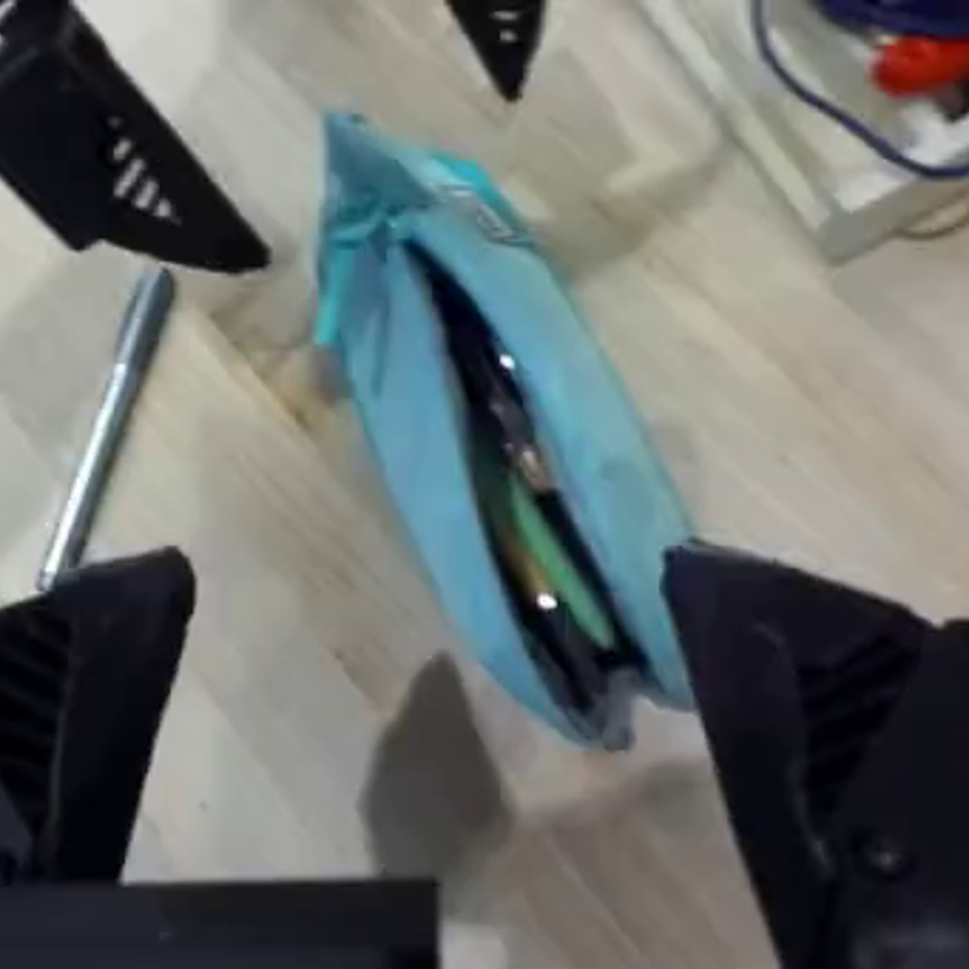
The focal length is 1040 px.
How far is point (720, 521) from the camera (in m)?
0.371
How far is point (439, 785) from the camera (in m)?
0.370
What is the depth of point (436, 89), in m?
0.435
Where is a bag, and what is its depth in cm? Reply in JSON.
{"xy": [544, 555], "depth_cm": 35.0}
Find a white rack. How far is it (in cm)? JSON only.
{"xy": [853, 197], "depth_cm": 34.5}
